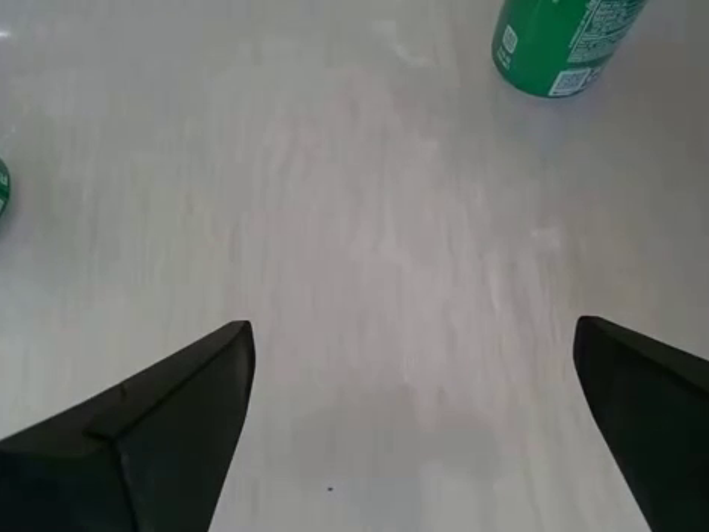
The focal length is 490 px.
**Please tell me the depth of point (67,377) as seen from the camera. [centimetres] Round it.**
25 centimetres

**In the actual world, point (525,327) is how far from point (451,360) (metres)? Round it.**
0.04 metres

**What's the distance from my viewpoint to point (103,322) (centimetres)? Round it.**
26 centimetres

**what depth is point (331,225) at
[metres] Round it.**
0.27 metres

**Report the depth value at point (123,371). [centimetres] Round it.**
25 centimetres

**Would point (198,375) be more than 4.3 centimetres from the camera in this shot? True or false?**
true

